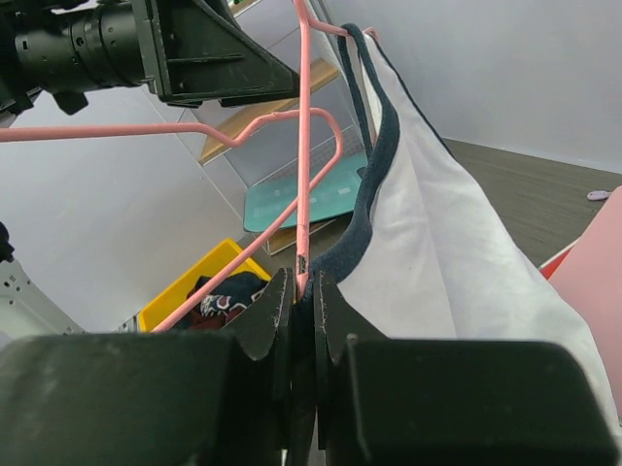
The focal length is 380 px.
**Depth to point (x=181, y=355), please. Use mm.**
33 mm.

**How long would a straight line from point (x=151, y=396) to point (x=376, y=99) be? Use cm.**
23.2 cm.

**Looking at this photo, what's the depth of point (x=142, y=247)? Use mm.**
866 mm.

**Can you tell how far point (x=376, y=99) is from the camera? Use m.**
0.235 m.

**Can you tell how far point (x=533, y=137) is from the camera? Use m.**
0.612 m.

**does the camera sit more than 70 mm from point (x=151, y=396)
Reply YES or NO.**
NO.

